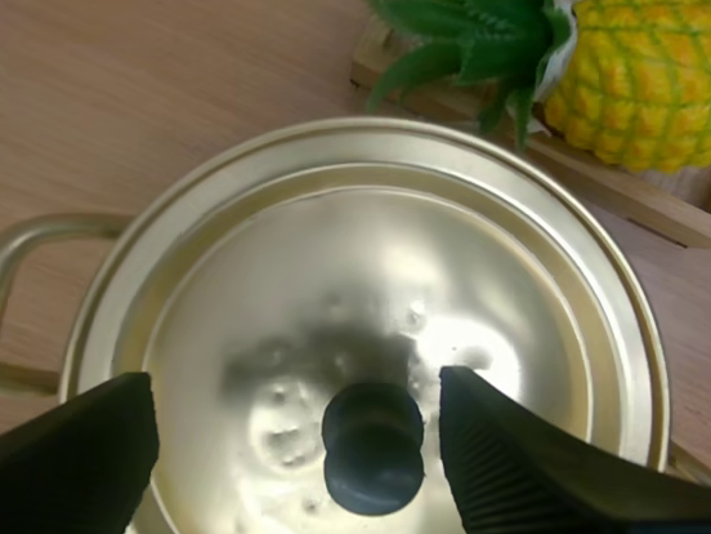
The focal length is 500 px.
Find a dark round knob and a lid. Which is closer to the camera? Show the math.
Dark round knob: pixel (374, 426), depth ≈ 11.8 cm
Lid: pixel (334, 254), depth ≈ 14.2 cm
Depths: 11.8 < 14.2
Closer to the camera: dark round knob
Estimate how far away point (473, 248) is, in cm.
14.2
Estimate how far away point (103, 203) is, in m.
0.206
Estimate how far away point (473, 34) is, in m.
0.144
